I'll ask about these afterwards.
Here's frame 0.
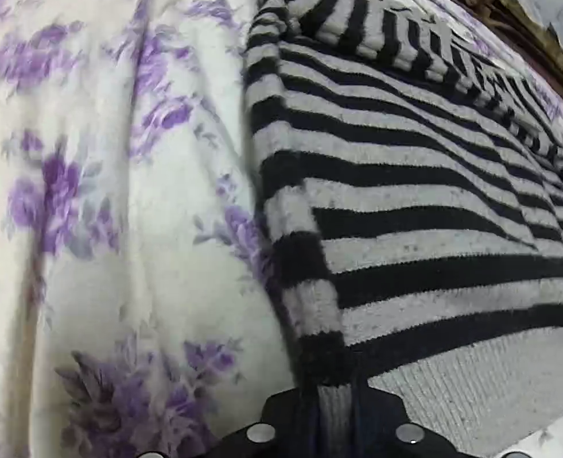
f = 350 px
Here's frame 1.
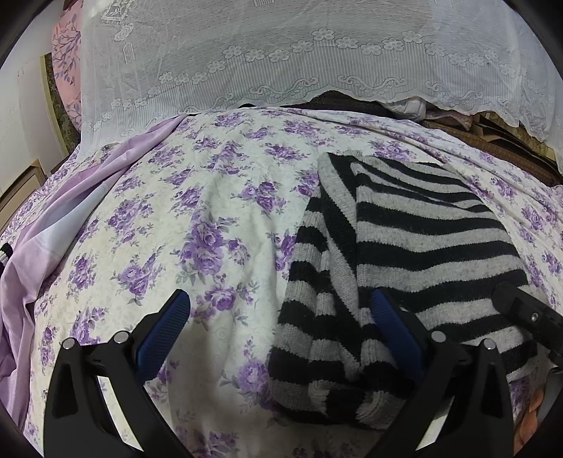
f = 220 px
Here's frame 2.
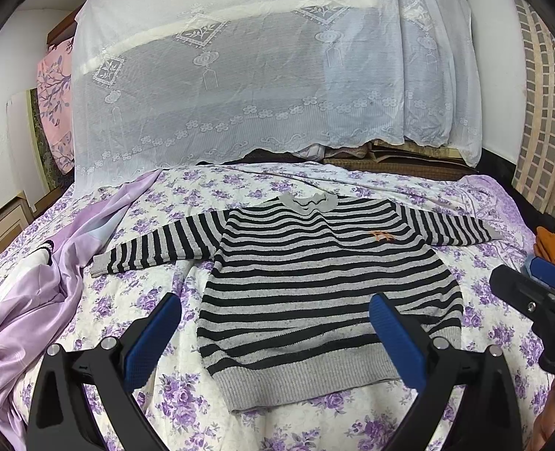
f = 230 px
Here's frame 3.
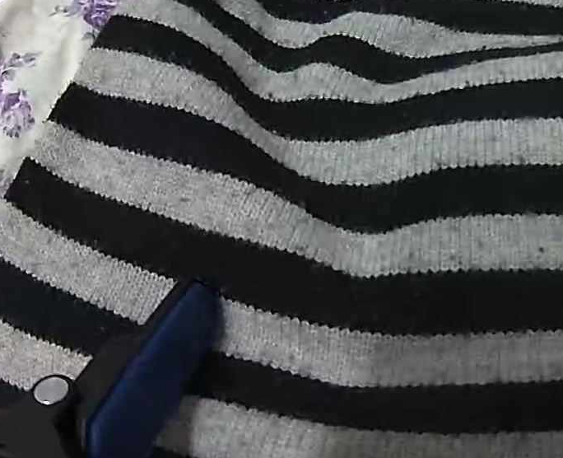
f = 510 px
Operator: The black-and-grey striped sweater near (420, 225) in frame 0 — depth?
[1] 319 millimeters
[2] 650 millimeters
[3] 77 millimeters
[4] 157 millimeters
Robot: 4
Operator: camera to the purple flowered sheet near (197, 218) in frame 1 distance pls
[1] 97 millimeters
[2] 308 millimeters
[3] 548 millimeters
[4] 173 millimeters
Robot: 4
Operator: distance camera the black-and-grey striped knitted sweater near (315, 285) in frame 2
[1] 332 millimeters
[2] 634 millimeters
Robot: 1
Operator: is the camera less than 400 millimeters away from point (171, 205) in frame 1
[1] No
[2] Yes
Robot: 2
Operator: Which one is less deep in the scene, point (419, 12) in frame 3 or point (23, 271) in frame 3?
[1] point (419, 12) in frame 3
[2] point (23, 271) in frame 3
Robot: 2
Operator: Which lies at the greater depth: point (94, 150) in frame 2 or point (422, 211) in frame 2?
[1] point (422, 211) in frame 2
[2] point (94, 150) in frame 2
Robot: 2
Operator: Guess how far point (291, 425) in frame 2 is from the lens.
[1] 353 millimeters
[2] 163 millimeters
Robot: 2
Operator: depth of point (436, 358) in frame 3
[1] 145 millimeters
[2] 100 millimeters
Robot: 2
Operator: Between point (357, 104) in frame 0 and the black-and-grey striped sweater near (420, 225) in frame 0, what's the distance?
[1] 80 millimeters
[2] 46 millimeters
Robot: 1
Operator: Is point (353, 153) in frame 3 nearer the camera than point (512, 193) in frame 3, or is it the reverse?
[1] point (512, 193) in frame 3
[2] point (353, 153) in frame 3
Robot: 1
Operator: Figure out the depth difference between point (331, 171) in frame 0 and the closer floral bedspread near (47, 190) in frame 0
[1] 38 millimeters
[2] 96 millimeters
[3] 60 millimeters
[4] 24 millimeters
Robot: 3
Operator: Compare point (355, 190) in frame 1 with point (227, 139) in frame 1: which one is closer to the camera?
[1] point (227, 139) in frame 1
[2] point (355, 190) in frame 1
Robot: 2
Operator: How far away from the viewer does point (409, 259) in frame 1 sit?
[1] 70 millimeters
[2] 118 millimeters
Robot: 2
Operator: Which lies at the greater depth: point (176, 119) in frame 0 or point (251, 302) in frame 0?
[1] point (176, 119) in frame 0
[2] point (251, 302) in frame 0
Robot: 1
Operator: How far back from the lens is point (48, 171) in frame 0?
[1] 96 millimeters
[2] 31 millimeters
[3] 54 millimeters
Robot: 1
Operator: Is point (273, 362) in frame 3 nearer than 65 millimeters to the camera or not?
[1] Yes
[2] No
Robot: 2
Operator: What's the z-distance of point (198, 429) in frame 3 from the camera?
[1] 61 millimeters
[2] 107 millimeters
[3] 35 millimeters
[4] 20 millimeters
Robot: 2
